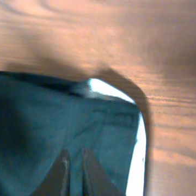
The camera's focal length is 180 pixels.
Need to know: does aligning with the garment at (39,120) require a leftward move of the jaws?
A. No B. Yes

B

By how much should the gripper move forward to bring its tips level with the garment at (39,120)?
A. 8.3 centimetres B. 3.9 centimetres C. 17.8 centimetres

C

